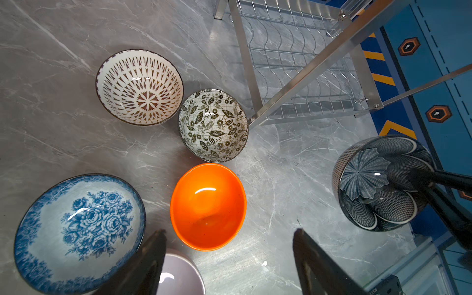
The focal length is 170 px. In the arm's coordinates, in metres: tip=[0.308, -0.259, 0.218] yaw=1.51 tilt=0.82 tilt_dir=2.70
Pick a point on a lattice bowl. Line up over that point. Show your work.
Lattice bowl: pixel (140, 86)
Going straight down, the gripper lands at: (188, 212)
Gap right in the image ≈ -0.091 m
Gap up in the image ≈ 0.188 m
Image right, in the arm's axes = (cos(yaw), sin(yaw)) = (cos(1.51), sin(1.51)) = (0.061, 0.998)
Image up, in the arm's axes = (-sin(yaw), cos(yaw)) = (-0.998, 0.061)
Move = gap right · image right + gap up · image up = -0.091 · (0.061, 0.998) + 0.188 · (-0.998, 0.061) = (-0.193, -0.079) m
Target = tip + move = (0.308, -0.259) + (-0.193, -0.079) = (0.115, -0.338) m
Distance to move = √((-0.193)² + (-0.079)²) = 0.209 m
Lined up before the move (within 0.02 m)? 0.209 ≥ 0.02, so no
